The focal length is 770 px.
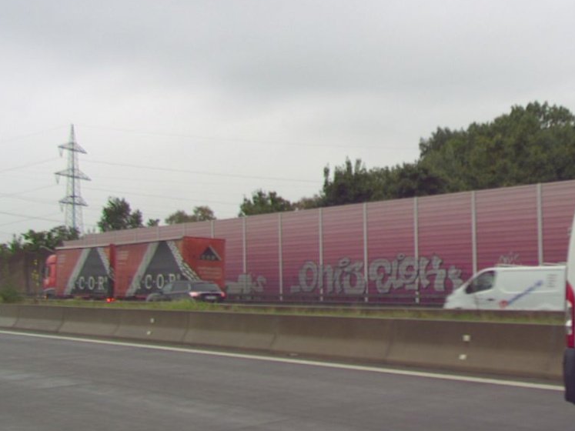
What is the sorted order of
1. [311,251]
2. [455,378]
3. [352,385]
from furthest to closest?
1. [311,251]
2. [352,385]
3. [455,378]

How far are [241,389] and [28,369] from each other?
222 inches

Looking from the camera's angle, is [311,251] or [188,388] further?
[311,251]

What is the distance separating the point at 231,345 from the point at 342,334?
3582 millimetres

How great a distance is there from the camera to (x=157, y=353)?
1779 cm

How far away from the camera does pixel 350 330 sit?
586 inches

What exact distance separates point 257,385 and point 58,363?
6.20 metres

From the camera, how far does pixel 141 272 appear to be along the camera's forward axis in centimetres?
4579

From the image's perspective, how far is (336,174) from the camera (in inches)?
2073

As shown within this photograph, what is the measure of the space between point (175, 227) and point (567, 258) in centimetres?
6410

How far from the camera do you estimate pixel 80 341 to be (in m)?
22.2

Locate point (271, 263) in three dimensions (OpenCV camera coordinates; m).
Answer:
(-0.96, 3.04, 51.05)

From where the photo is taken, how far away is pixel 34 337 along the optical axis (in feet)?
80.6

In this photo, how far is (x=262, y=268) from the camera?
5184 cm

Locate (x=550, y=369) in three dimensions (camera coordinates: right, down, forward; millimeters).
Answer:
(2356, 1339, 6574)

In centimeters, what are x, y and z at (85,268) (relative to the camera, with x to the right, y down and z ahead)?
(-1241, 330, 5134)

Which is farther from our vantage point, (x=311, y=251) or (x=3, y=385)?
(x=311, y=251)

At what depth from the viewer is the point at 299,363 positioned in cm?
1448

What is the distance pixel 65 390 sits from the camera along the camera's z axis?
11663mm

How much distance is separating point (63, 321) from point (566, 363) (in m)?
20.7

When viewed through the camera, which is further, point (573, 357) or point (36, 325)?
point (36, 325)

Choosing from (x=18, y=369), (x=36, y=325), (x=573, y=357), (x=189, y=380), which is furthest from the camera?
(x=36, y=325)

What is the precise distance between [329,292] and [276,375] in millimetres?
33698
